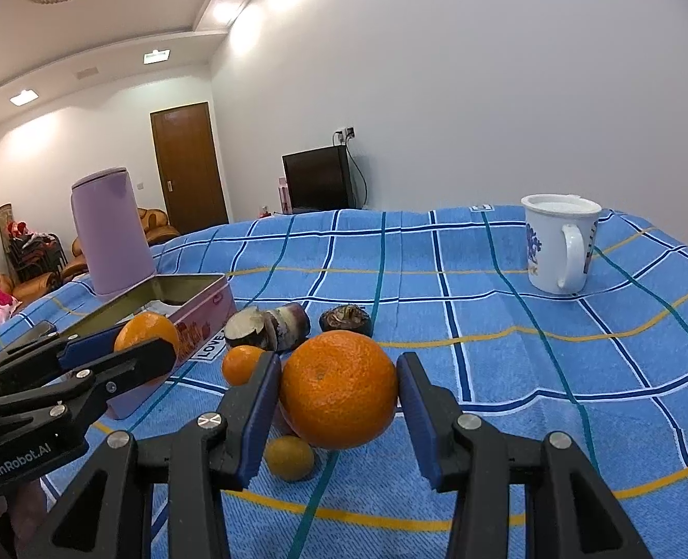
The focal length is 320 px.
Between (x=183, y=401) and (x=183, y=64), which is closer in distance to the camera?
(x=183, y=401)

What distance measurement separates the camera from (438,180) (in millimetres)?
1492

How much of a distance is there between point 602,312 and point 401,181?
156.4 cm

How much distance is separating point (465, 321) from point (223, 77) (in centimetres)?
433.3

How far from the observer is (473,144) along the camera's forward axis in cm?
125.9

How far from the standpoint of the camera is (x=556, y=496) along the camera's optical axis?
46 mm

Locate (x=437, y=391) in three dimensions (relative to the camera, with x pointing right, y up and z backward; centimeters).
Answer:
(3.0, -3.6, -9.4)

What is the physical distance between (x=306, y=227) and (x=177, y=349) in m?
0.381

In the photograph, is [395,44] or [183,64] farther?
[183,64]

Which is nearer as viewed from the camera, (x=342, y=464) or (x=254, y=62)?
(x=342, y=464)

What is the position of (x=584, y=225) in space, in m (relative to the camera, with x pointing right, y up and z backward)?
(0.245, 0.054, -0.253)

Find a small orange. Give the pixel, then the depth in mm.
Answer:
[243, 364], 221 mm

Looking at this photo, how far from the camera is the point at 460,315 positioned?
0.286m

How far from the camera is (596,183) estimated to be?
2.823 ft

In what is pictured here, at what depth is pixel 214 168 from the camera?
414.2 centimetres

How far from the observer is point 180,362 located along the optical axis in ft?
0.878

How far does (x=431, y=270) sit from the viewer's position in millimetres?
404

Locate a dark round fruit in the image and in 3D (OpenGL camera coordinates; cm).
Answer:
[346, 320], at (0.2, -3.5, -27.3)

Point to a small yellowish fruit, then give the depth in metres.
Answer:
(289, 457), 0.149 metres

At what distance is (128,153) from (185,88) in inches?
49.26
